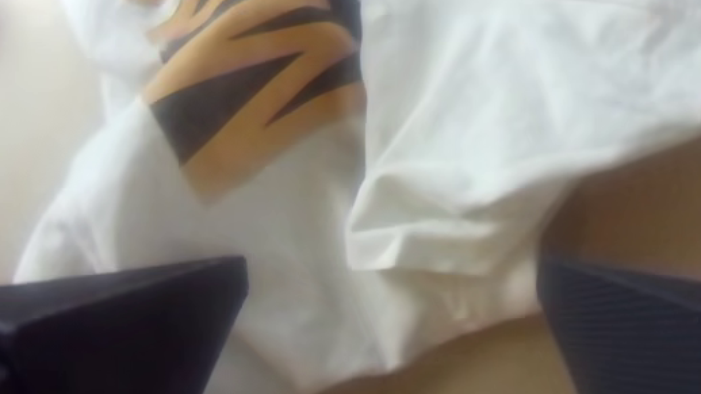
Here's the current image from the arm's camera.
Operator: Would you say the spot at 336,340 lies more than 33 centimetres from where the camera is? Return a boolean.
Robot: false
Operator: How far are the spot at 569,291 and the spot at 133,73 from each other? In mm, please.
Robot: 274 millimetres
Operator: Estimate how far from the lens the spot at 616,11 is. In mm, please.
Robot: 155 millimetres
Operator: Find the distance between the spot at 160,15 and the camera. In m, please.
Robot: 0.276 metres
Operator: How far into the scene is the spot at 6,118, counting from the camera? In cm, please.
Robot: 28.7 centimetres
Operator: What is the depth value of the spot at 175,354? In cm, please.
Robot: 8.0 centimetres
